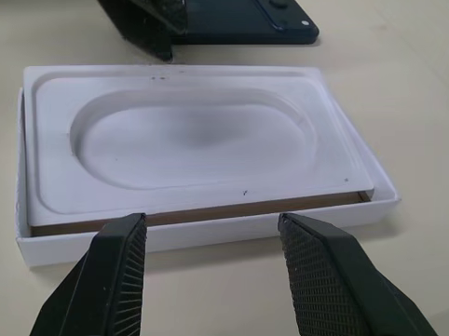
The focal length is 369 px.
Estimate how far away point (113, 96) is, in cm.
19.2
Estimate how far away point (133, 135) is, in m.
0.187
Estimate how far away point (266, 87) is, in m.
0.215
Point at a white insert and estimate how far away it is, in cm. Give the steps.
Pixel: (185, 149)
Opposite edges: (26, 147), (348, 134)
Span in pixels = √((348 - 26)² + (147 - 134)²) = 322 px
Physical span ≈ 16.6 cm
Distance from the camera = focal length × physical span / span in pixels = 369 × 16.6 / 322 = 19.0 cm
